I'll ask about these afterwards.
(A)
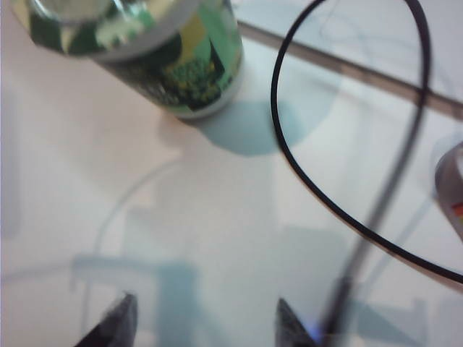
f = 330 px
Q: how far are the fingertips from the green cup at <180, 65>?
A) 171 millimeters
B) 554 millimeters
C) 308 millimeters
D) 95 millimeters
D
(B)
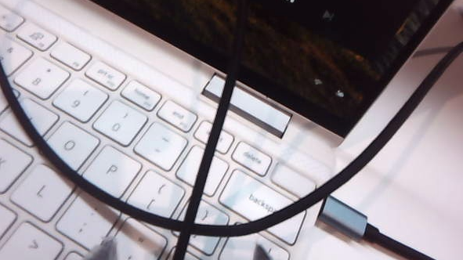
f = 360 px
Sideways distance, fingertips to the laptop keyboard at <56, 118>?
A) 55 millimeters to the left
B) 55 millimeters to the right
A
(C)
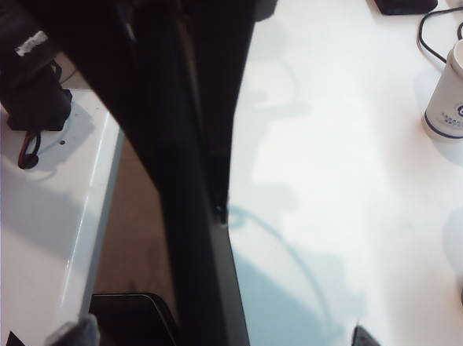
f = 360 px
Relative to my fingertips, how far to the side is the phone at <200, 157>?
6 millimeters to the left
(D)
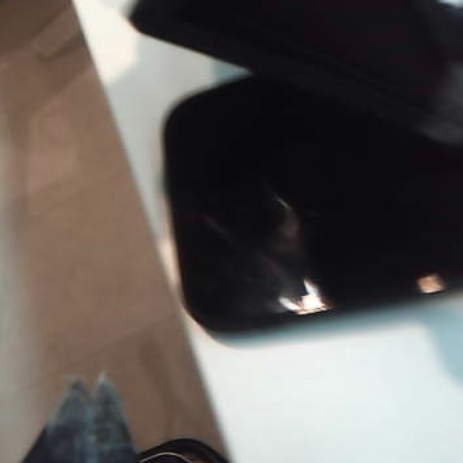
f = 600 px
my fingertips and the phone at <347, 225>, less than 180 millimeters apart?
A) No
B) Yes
B
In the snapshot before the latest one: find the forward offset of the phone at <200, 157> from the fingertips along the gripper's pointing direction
21 millimeters
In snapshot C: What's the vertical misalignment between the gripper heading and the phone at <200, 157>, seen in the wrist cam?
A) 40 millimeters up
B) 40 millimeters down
A
